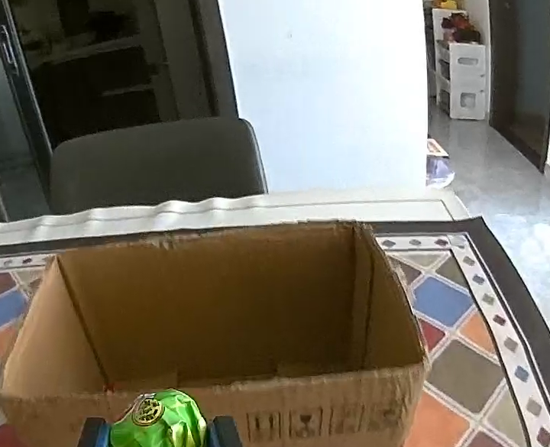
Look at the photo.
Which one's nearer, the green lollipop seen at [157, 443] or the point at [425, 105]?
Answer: The green lollipop seen at [157, 443].
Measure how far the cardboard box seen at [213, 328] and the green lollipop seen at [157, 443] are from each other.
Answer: 27.9 centimetres.
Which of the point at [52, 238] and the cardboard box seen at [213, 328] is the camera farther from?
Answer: The point at [52, 238].
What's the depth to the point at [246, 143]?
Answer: 75.5 centimetres.
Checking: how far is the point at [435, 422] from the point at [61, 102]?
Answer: 356.2 centimetres.
